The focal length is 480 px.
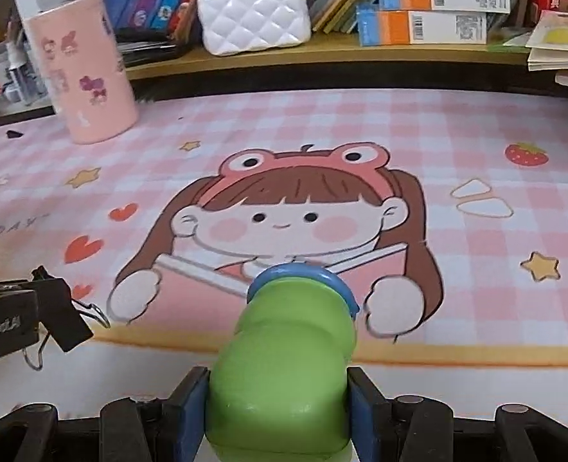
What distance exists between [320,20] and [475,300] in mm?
415

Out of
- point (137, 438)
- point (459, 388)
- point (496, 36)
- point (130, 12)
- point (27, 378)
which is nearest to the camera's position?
point (137, 438)

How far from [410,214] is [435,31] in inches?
10.97

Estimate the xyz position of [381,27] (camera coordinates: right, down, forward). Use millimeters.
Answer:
(109, -227, 493)

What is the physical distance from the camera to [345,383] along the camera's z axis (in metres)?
0.122

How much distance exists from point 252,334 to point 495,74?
48.7 centimetres

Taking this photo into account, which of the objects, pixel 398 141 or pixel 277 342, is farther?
pixel 398 141

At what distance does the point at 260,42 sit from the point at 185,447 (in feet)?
1.680

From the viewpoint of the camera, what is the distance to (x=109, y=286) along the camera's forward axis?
12.02 inches

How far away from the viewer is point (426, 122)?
427 millimetres

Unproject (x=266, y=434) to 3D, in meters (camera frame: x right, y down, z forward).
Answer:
(-0.004, 0.050, 0.112)

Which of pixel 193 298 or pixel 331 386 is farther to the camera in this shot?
pixel 193 298

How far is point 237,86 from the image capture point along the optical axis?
1.915 feet

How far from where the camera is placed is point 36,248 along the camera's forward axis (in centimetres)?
35.9

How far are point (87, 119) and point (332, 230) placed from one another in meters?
0.329

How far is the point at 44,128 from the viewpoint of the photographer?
597mm

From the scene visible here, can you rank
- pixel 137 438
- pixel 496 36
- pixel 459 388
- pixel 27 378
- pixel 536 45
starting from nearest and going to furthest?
pixel 137 438
pixel 459 388
pixel 27 378
pixel 536 45
pixel 496 36

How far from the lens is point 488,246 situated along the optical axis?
283mm

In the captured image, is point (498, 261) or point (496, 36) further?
point (496, 36)

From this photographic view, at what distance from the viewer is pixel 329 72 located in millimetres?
550

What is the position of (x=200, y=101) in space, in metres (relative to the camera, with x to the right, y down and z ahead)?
(-0.099, -0.155, 0.551)

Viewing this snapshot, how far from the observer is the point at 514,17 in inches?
18.85

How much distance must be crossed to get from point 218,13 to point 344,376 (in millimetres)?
496
